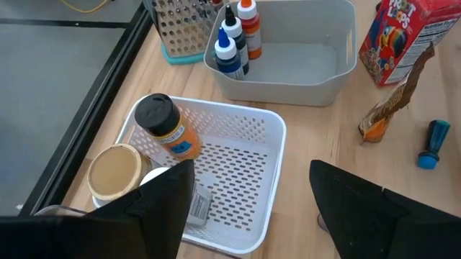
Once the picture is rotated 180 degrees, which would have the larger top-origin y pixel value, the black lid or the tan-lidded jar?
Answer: the black lid
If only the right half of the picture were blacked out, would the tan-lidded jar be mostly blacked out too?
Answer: no
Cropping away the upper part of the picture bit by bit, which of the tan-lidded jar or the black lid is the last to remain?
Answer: the tan-lidded jar
